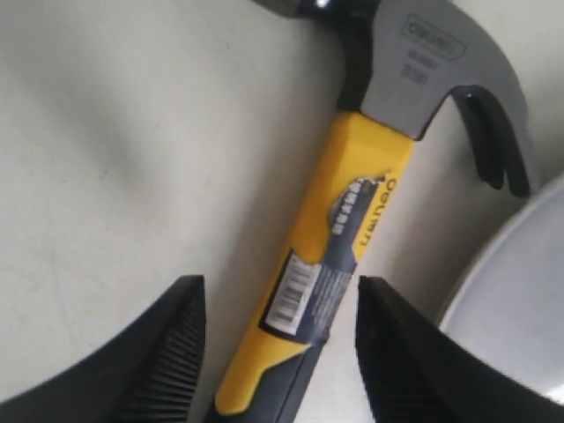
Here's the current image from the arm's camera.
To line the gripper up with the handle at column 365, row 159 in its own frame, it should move 2.3 cm to the right and 3.6 cm up.
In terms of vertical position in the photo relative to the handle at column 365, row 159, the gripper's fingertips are further down.
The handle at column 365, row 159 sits 4.8 cm from the gripper's fingertips.
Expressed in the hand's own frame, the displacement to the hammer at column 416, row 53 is 3.6 cm to the right, 6.5 cm up and 2.6 cm forward.
